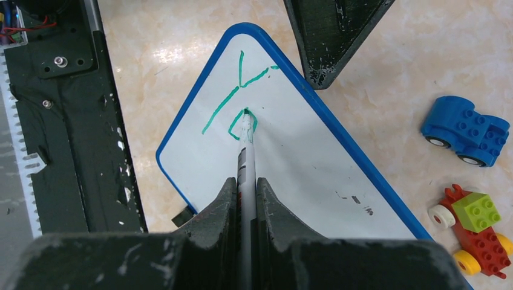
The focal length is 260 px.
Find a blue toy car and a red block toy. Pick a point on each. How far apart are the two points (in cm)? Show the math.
Blue toy car: pixel (465, 131), depth ≈ 29.6 cm
Red block toy: pixel (481, 257), depth ≈ 30.3 cm
Gap across the image ≈ 14.9 cm
Depth gap = 30.3 − 29.6 = 0.7 cm
Straight-line distance = √(gap across the image² + depth gap²) = √(14.9² + 0.7²) = 14.9 cm
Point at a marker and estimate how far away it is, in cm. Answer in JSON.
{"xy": [246, 176], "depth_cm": 13.2}
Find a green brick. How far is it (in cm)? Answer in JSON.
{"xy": [474, 208], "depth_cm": 28.0}
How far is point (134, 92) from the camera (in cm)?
32.5
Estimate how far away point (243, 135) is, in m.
0.160
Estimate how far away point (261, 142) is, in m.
0.184
